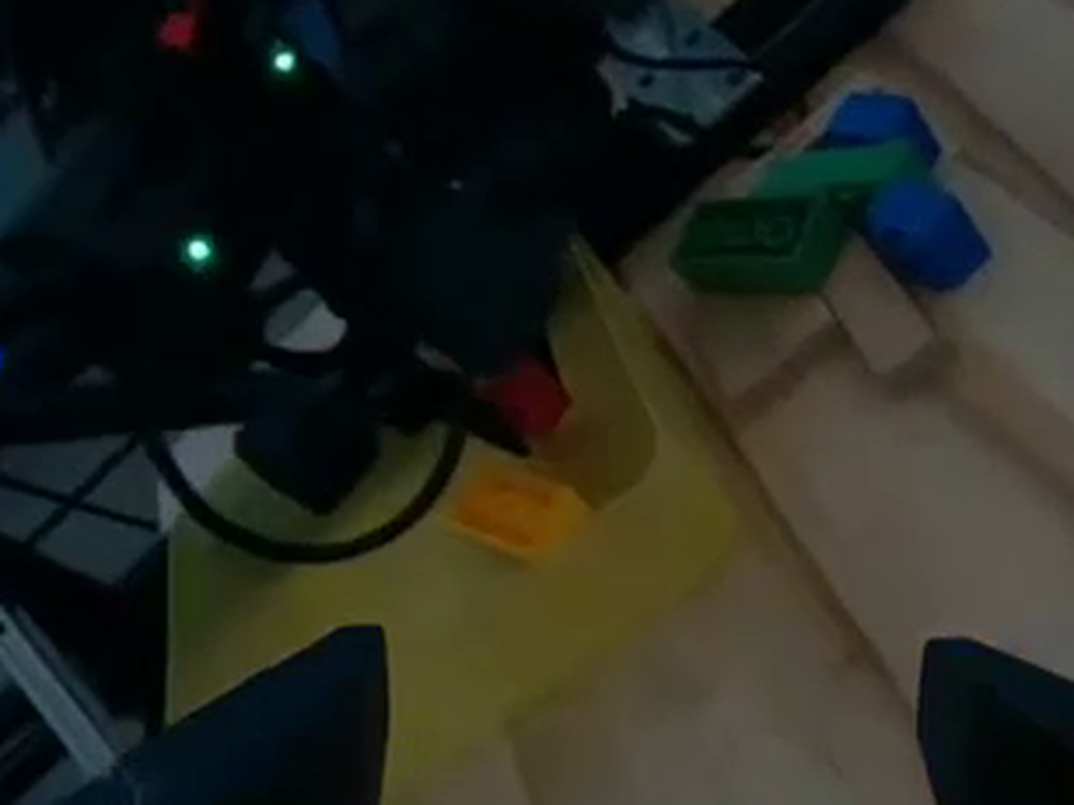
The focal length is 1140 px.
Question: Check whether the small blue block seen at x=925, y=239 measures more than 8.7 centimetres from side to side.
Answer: no

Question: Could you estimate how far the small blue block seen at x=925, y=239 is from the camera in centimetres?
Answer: 40.4

